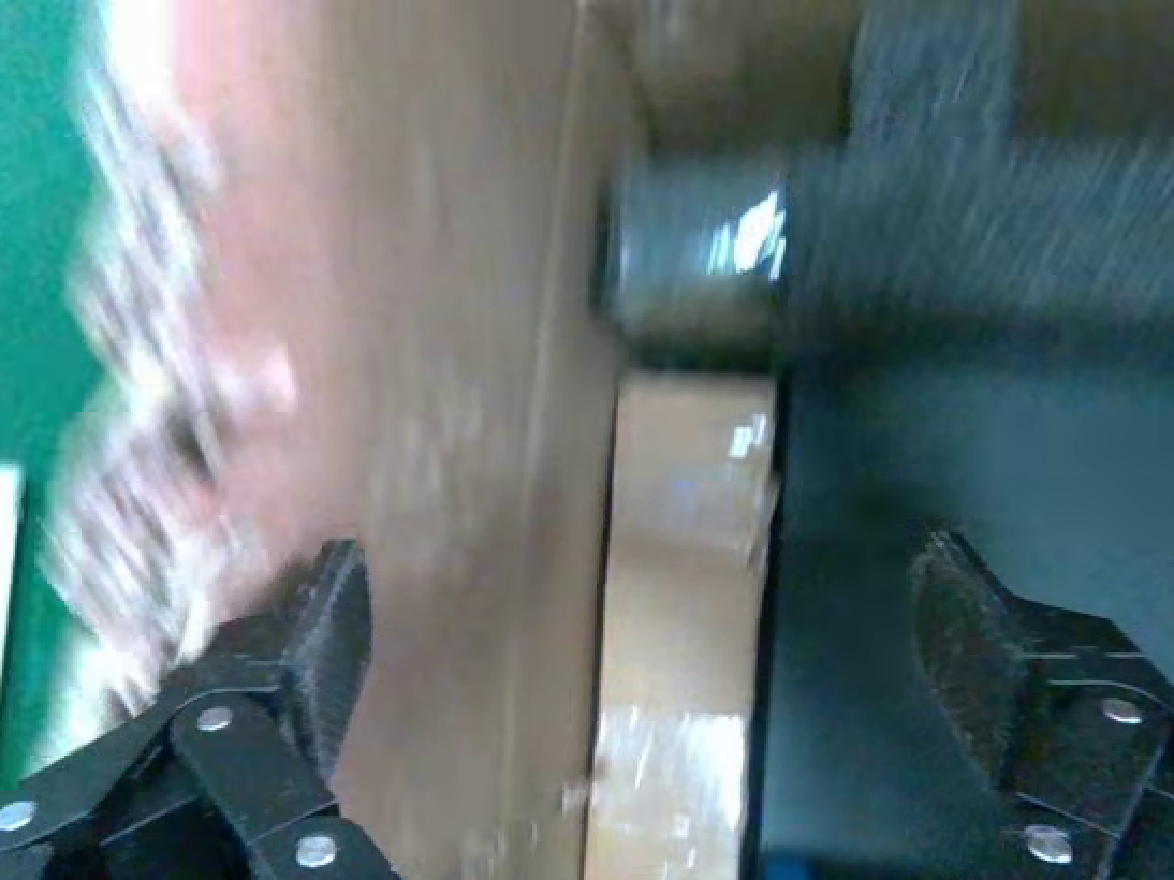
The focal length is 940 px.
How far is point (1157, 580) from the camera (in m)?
0.299
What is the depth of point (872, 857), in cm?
32.3
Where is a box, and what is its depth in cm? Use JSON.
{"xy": [679, 642], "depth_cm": 29.6}
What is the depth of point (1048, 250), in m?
0.230
